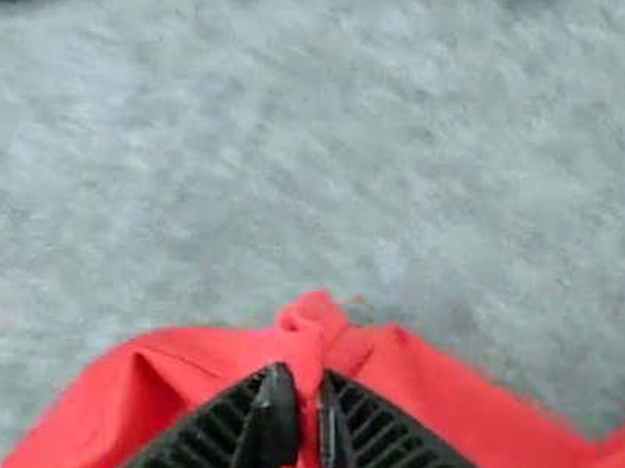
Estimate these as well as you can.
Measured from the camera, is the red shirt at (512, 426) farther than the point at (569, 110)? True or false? false
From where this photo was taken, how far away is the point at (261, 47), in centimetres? I'd say 23.4 cm.
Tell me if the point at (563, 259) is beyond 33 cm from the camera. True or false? false
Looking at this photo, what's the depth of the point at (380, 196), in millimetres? 223 mm or so.
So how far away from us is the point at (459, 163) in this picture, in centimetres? Depth: 22.6 cm.
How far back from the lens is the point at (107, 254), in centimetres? It's about 21.9 cm away.
